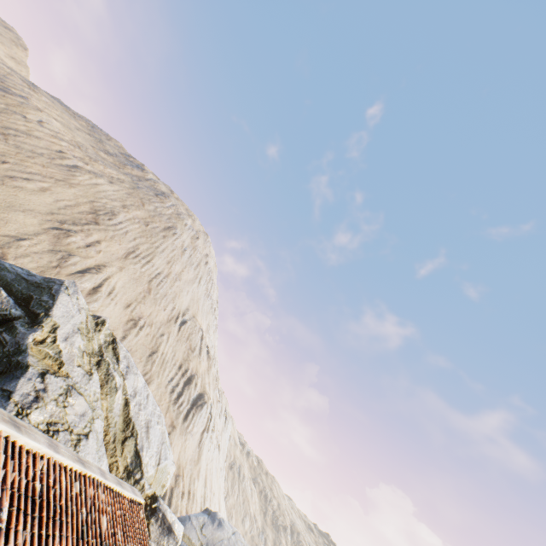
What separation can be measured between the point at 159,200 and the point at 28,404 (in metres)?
61.2

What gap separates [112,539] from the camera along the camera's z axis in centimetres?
565

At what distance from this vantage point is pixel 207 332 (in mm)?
69000

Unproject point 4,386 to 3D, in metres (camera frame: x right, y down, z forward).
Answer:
(-9.37, 3.95, 9.53)

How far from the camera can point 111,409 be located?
44.7ft

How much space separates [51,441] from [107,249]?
39478mm

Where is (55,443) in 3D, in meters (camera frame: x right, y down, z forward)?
(-4.00, 3.13, 5.02)

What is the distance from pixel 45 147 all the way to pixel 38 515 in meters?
50.3

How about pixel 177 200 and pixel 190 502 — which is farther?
pixel 177 200

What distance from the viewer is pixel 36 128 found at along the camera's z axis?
3934 centimetres

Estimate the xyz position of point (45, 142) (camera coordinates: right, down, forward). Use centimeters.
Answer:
(-3269, -1883, 3925)

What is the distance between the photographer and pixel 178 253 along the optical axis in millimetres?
60438

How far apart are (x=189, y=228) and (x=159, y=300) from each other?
3076 centimetres

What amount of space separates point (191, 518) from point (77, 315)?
1407cm

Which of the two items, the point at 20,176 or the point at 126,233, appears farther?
the point at 126,233

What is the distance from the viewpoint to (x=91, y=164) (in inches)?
1890

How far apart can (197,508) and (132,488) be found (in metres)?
31.9

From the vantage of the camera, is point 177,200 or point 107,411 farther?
point 177,200

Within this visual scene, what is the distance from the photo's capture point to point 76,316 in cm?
1393

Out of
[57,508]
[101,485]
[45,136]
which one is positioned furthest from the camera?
[45,136]

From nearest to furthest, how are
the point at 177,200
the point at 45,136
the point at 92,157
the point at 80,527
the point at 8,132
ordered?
the point at 80,527 < the point at 8,132 < the point at 45,136 < the point at 92,157 < the point at 177,200

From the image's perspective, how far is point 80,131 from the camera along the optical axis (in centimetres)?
5734

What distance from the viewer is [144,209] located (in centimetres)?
5550
